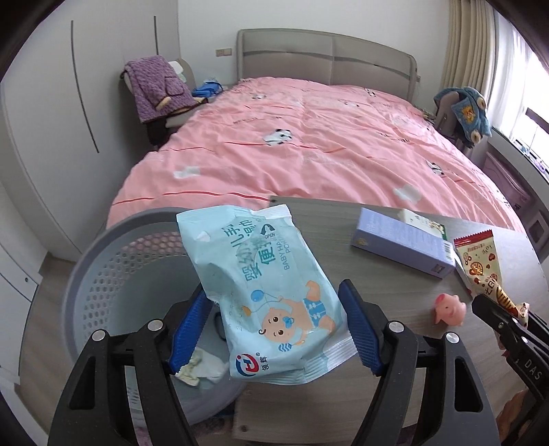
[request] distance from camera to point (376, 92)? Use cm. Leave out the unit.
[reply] 147.7
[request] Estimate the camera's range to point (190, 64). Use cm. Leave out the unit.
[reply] 160.0
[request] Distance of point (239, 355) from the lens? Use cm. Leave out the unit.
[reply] 8.0
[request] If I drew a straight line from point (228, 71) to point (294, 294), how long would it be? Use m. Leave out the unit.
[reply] 2.393
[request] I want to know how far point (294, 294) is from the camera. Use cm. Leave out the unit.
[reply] 9.6
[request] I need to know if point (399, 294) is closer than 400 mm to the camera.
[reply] Yes.
